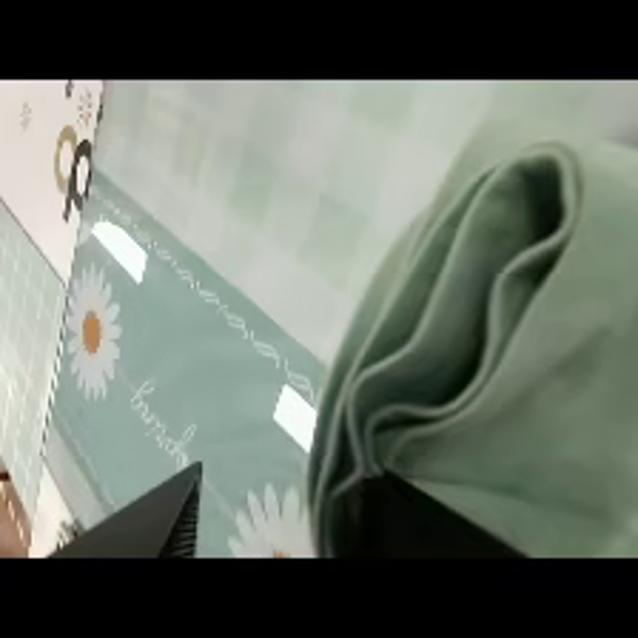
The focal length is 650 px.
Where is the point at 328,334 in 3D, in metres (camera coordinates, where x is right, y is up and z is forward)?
(0.028, 0.011, 0.347)

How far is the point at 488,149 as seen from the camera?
0.852 ft

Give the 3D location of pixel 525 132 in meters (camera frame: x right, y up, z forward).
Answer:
(0.093, 0.084, 0.246)

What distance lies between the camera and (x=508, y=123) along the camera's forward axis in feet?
0.828

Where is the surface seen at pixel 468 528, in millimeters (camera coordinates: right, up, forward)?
(43, -39, 145)

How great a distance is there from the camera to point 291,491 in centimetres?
38.1

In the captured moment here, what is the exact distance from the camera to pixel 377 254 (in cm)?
31.4

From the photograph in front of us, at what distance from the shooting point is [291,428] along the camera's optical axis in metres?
0.378

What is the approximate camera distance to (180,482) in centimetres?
17.5

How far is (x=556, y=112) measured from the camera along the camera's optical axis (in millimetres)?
237

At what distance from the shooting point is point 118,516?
0.498 feet

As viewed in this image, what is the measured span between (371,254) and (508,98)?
9.2cm

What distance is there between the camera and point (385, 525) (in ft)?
0.541
